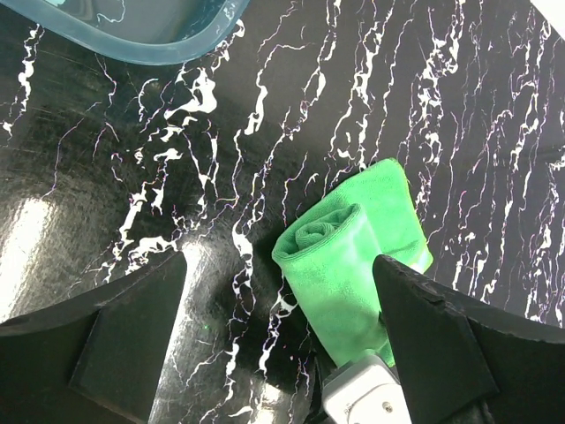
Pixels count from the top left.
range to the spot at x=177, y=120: 30 centimetres
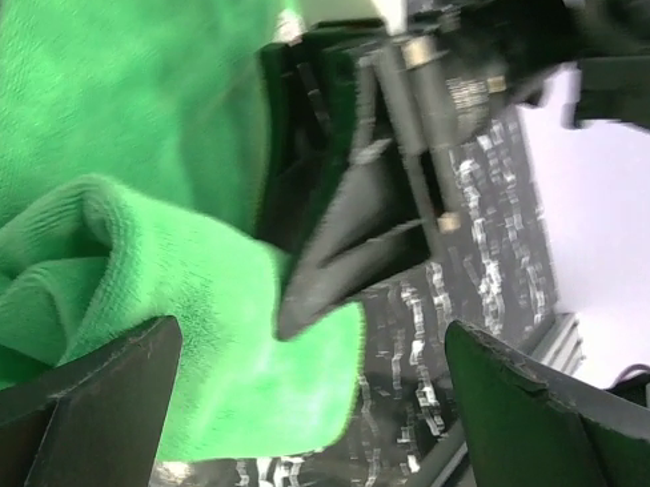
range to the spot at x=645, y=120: 23 centimetres
